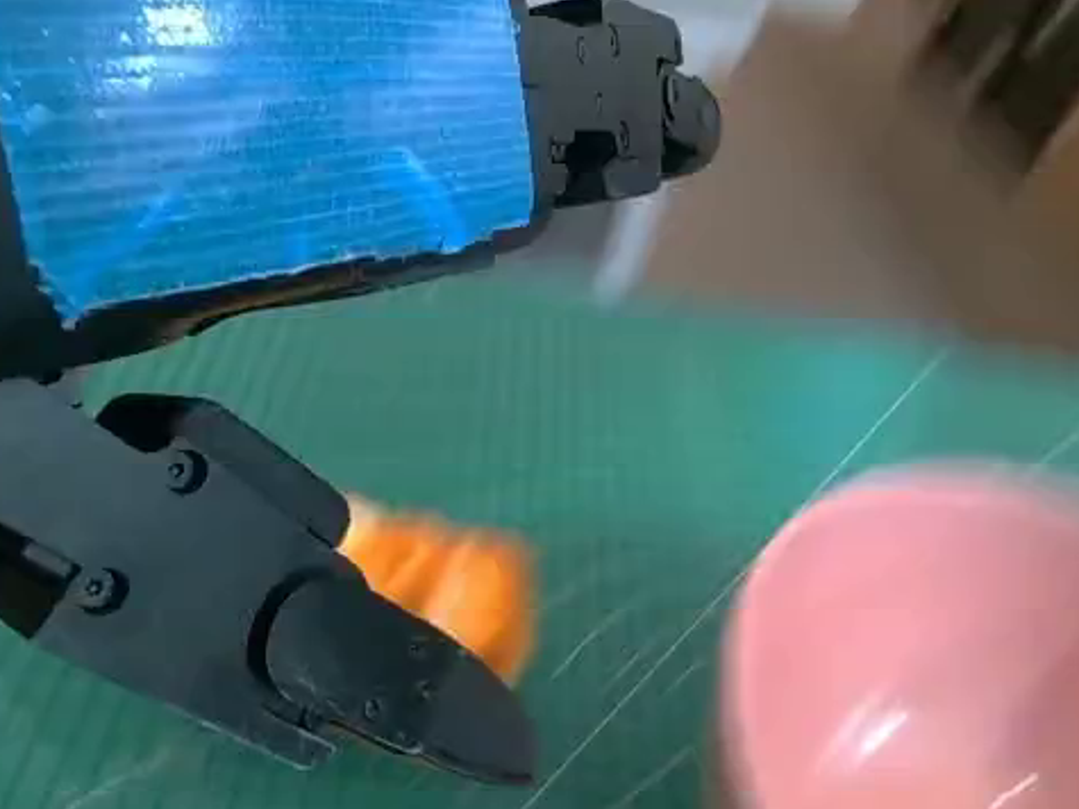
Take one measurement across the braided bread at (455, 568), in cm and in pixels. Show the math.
True size ≈ 8.4 cm
Edges: (351, 496), (535, 625)
Apparent size = √((535 - 351)² + (625 - 496)²) = 225 px
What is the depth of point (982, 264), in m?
1.84
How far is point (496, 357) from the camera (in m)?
0.40
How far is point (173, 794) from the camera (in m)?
0.25
